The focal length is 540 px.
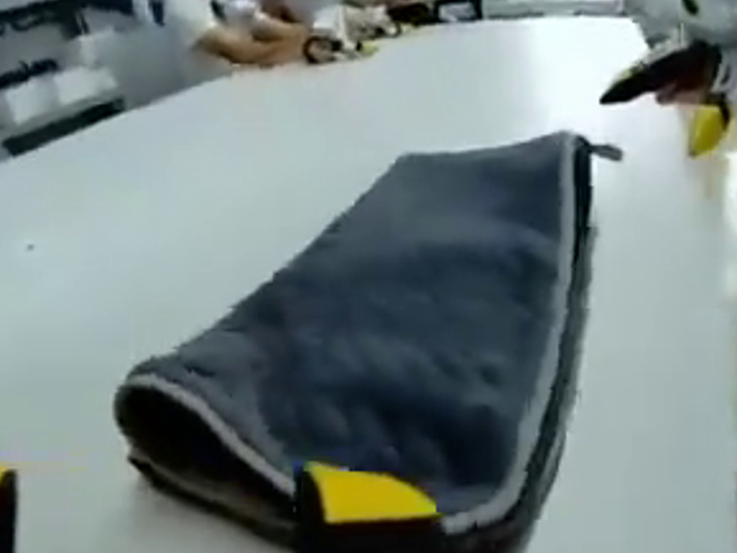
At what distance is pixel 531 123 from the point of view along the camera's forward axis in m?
0.627

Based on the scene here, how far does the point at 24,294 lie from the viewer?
1.263 feet

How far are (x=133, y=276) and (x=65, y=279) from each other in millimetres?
72

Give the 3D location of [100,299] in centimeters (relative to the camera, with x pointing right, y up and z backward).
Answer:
(-19.9, -2.0, -36.7)

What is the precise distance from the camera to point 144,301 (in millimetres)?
359

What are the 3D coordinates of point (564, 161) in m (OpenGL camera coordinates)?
(0.140, 0.072, -0.348)

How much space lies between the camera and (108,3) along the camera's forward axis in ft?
8.718

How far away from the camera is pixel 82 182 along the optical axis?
67.0cm

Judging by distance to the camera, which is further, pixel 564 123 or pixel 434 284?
pixel 564 123

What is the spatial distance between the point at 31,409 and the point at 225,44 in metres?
1.513

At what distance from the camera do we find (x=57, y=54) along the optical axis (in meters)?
2.480

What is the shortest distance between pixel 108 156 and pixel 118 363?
2.006 ft

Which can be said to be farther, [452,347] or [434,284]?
[434,284]

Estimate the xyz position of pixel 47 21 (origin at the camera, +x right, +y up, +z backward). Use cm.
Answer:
(-172.7, 146.2, -236.8)

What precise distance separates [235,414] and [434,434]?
0.243 ft

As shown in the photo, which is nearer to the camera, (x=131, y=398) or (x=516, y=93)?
(x=131, y=398)

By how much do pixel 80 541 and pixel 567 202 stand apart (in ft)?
1.029

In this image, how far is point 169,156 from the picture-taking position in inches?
28.21

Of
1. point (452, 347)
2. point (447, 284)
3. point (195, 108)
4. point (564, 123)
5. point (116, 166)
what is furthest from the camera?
point (195, 108)

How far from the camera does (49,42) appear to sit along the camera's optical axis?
2416 mm

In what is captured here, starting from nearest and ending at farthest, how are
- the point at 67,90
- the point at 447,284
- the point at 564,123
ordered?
the point at 447,284 → the point at 564,123 → the point at 67,90

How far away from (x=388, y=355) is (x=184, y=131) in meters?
0.748

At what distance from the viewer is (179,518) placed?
0.198 meters
